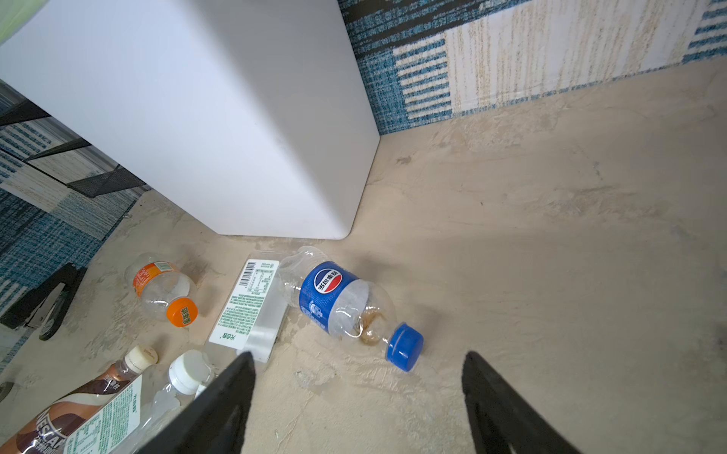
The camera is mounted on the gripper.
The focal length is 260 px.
**To hide the labelled bottle located at (165, 289), which half of the photo should you cover, the left or right?
(1) right
(2) left**
(2)

**From the camera's view, is it false that the labelled bottle located at (165, 289) is to the right of the gripper?
(1) no
(2) yes**
(2)

